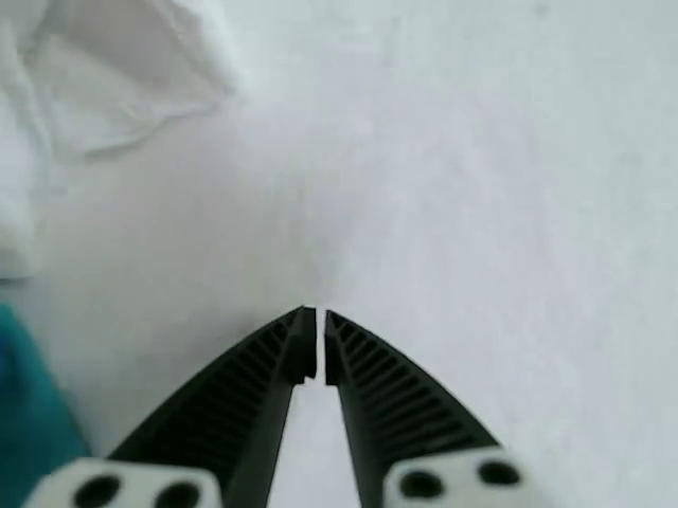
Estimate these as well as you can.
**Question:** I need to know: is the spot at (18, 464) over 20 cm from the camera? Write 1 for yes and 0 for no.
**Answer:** 0

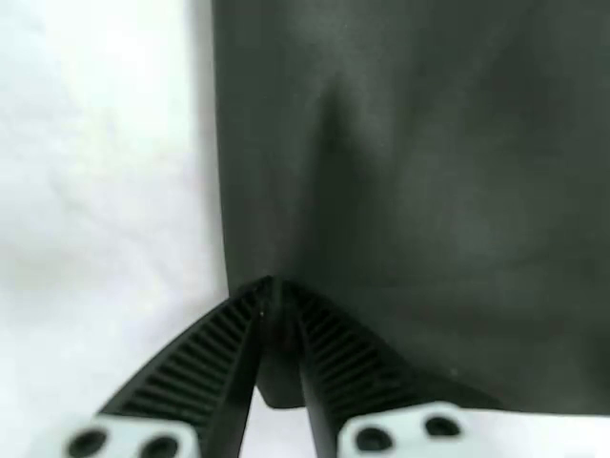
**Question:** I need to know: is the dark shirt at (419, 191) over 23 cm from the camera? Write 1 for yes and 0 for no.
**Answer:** 0

